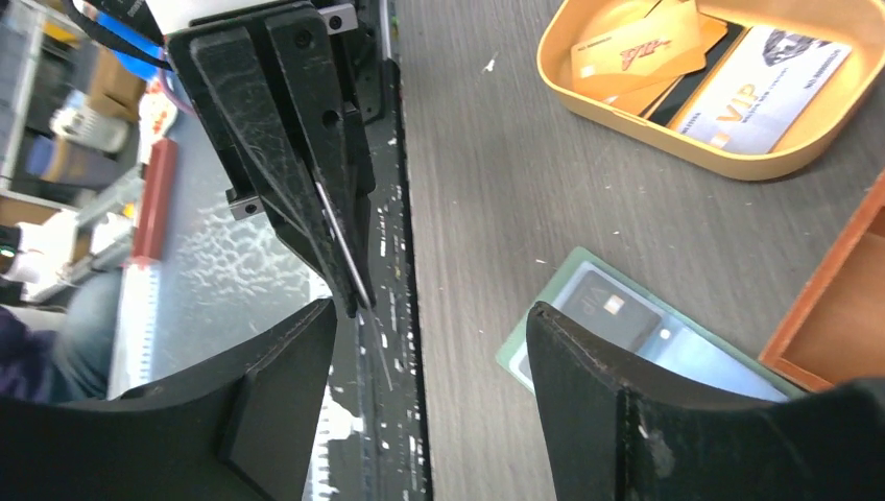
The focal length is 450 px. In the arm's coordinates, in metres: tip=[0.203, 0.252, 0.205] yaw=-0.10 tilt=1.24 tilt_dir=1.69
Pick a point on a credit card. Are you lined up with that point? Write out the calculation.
Credit card: at (782, 63)
Going straight down, the gripper lands at: (588, 354)
Offset right in the picture ≈ 0.137 m
Offset up in the picture ≈ 0.164 m
Picture right, in the arm's axes = (cos(yaw), sin(yaw)) = (cos(-0.10), sin(-0.10)) = (0.995, -0.100)
Picture up, in the arm's axes = (-sin(yaw), cos(yaw)) = (0.100, 0.995)
Move = offset right · picture right + offset up · picture up = 0.137 · (0.995, -0.100) + 0.164 · (0.100, 0.995) = (0.153, 0.149) m
New position = tip + move = (0.203, 0.252) + (0.153, 0.149) = (0.356, 0.401) m
Distance to move = √(0.153² + 0.149²) = 0.214 m
Lined up (within 0.02 m)? 0.214 ≥ 0.02, so no
